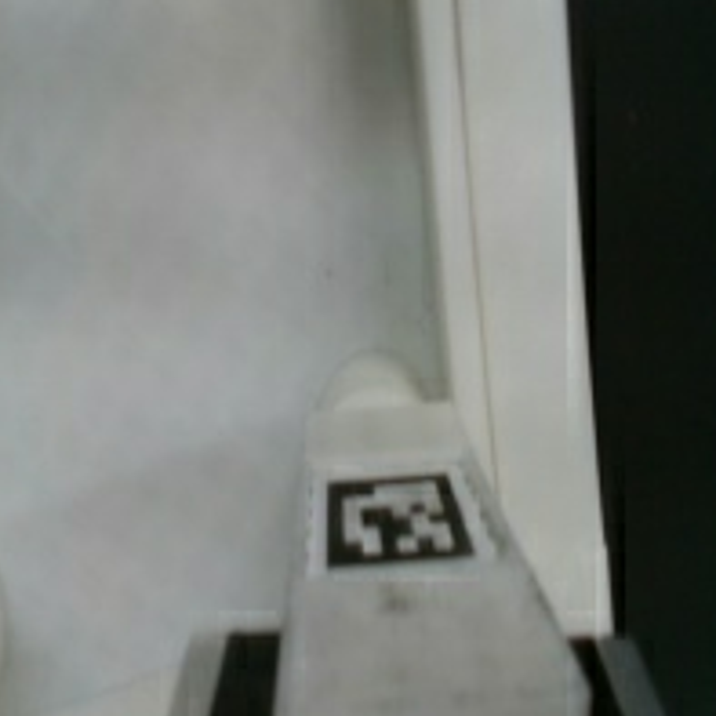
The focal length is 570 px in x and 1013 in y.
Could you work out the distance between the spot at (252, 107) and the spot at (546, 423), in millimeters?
79 millimeters
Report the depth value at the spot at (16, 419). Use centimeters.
14.7 centimeters
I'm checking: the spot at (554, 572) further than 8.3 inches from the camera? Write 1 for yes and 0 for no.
0
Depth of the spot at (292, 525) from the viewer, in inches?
5.8 inches
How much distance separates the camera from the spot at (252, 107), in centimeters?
13.9 centimeters
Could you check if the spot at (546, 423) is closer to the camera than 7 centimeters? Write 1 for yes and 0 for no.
0
